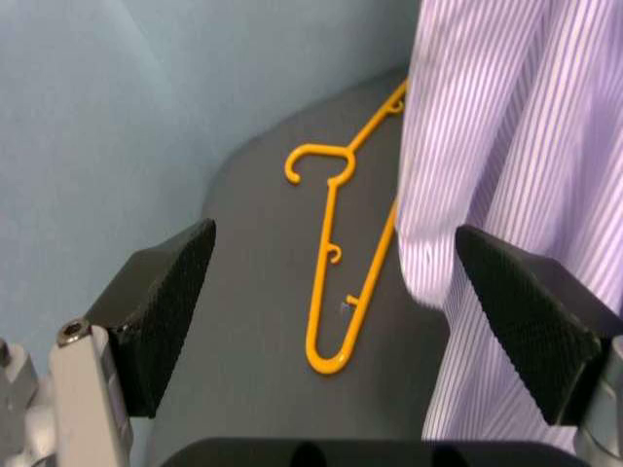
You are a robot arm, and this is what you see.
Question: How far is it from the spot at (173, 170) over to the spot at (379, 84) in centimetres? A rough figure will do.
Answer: About 37 cm

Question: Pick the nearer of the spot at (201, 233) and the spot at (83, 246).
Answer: The spot at (201, 233)

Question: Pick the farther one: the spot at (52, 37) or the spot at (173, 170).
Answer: The spot at (173, 170)

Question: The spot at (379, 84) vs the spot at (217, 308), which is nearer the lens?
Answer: The spot at (217, 308)

